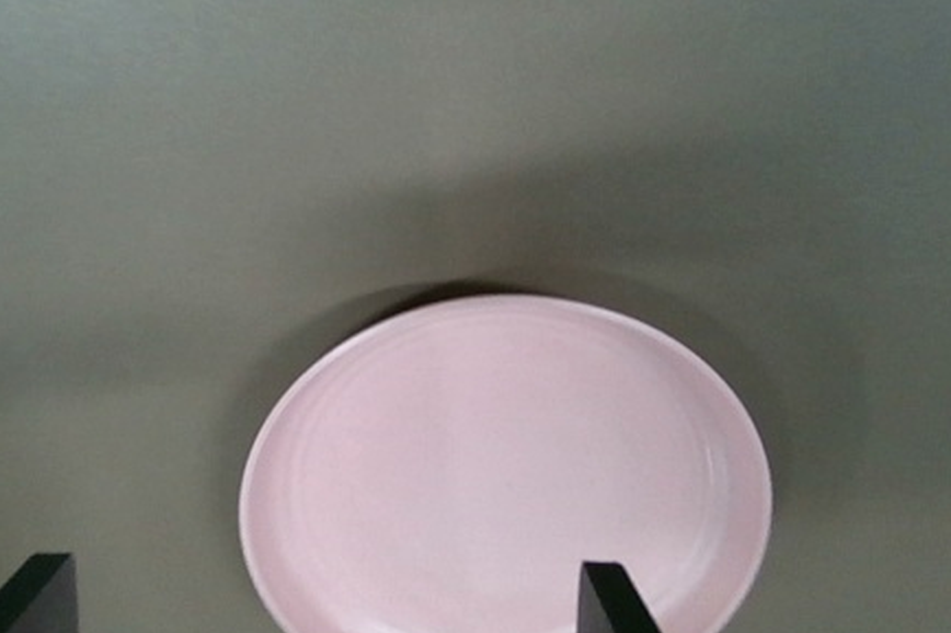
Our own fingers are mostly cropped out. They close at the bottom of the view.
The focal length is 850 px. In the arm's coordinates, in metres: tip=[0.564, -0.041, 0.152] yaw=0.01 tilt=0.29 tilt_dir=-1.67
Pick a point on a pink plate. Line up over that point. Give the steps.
Pink plate: at (505, 500)
Where the gripper would land: (366, 298)
Error right in the image ~ 0.052 m
Error up in the image ~ -0.089 m
Image right, in the arm's axes = (cos(yaw), sin(yaw)) = (cos(0.01), sin(0.01)) = (1.000, 0.010)
Image up, in the arm's axes = (-sin(yaw), cos(yaw)) = (-0.010, 1.000)
Move = error right * image right + error up * image up = 0.052 * (1.000, 0.010) + (-0.089) * (-0.010, 1.000) = (0.053, -0.088) m
Goal = tip + move = (0.564, -0.041) + (0.053, -0.088) = (0.617, -0.129) m
Length of the move = sqrt(0.053**2 + (-0.088)**2) = 0.103 m
Lined up already (within 0.02 m)? 0.103 >= 0.02, so no
